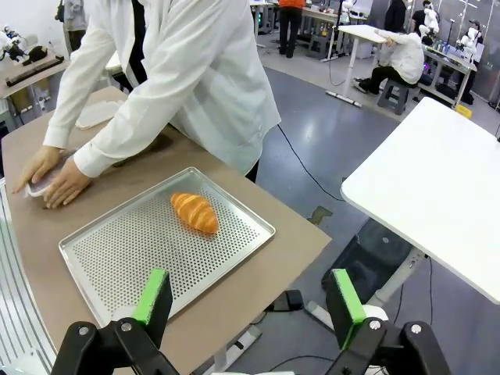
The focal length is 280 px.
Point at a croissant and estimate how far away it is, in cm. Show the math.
Location: (196, 212)
Endpoints: (181, 222), (209, 203)
Apparent size = √((209 - 181)² + (222 - 203)²) = 34 px
Physical size ≈ 7.5 cm
Depth = focal length × physical size / apparent size = 280 × 7.5 / 34 = 61.8 cm
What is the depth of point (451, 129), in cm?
108.7
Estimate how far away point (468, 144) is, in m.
0.998
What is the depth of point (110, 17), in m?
0.580
